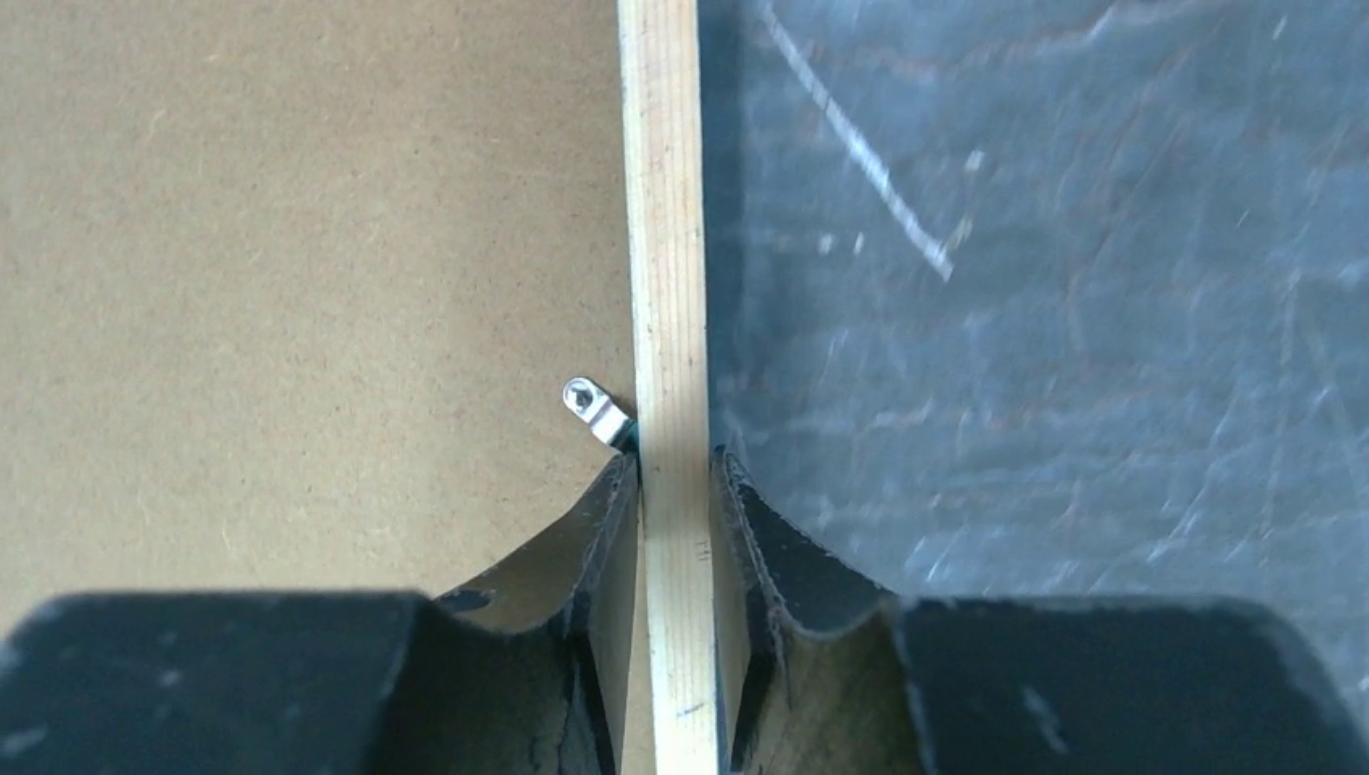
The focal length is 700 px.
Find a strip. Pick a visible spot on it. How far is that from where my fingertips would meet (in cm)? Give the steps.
Where the fingertips would meet: pixel (673, 468), depth ≈ 15.0 cm
Strip: pixel (662, 212), depth ≈ 12.9 cm
Ahead = object depth − fingertip depth = 12.9 − 15.0 = -2.1 cm
Right of the fingertips ≈ -0.2 cm
Down from the fingertips ≈ -4.9 cm
Total distance = √(ahead² + right² + down²) = √((-2.1)² + (-0.2)² + (-4.9)²) = 5.3 cm
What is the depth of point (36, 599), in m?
0.165
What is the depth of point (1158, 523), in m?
0.164
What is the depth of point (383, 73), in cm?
13.4
